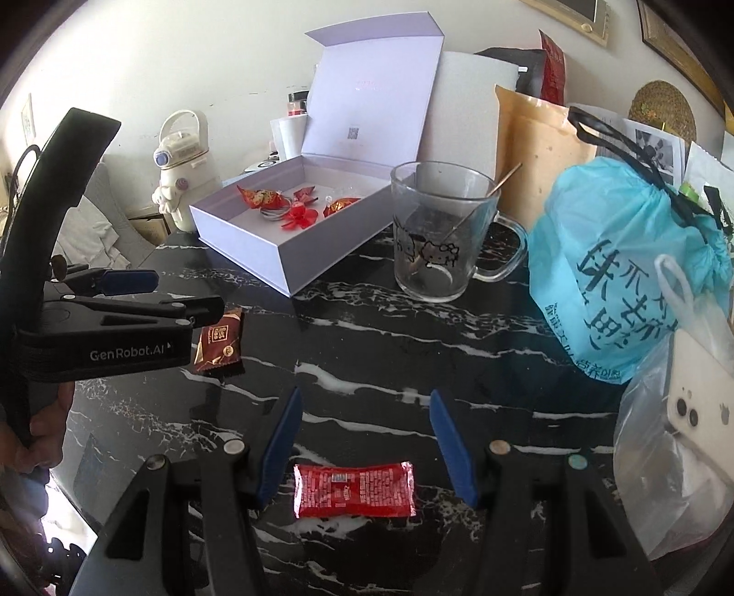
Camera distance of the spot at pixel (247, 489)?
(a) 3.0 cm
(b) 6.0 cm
b
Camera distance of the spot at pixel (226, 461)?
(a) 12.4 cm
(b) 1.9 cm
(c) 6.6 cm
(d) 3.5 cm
c
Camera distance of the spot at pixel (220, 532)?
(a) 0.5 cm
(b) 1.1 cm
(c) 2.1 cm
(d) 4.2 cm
d
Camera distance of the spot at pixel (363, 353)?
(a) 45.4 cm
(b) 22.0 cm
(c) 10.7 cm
b
